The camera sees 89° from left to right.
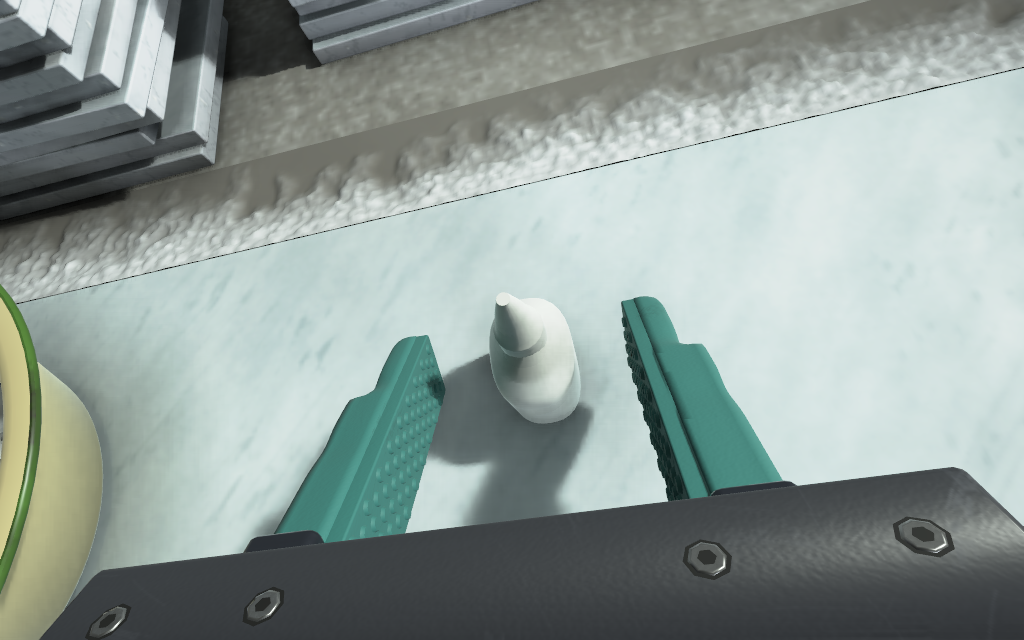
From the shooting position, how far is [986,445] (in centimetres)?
14.9

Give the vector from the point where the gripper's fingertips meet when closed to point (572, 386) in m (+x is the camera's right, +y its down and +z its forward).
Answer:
(0.013, 0.011, 0.000)

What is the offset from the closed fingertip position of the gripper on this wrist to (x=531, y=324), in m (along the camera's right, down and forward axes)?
(0.000, -0.007, -0.024)

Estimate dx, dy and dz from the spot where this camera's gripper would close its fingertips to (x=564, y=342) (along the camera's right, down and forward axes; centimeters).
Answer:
(1.0, -0.2, -0.5)

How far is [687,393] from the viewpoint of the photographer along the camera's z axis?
0.329ft

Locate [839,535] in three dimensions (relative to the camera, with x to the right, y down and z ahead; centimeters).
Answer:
(3.4, 2.2, 5.4)

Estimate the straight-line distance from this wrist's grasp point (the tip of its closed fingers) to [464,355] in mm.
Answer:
44

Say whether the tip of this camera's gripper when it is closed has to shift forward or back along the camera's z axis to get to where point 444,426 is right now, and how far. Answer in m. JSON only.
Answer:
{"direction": "forward", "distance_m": 0.029}

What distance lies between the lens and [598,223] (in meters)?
0.198

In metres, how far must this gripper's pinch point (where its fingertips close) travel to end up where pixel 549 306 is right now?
0.013

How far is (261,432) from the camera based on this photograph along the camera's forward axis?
195 mm

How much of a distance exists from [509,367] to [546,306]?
2.2cm

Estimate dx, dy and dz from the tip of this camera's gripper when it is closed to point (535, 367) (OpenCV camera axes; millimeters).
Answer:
(1, 5, -13)

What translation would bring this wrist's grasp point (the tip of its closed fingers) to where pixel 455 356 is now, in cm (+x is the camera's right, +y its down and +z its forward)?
(-2.5, 0.5, 3.8)

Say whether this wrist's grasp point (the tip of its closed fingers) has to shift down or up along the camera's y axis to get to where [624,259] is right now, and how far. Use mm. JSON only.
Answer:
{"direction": "up", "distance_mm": 30}

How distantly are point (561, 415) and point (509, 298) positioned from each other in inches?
2.44

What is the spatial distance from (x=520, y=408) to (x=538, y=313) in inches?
1.27

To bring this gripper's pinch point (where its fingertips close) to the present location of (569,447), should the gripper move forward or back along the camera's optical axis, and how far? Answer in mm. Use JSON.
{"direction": "forward", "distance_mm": 19}

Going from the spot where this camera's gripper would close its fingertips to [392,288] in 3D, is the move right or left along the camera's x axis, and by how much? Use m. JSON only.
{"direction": "left", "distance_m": 0.052}

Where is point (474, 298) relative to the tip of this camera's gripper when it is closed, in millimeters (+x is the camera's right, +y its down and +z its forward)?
(-19, -16, 45)
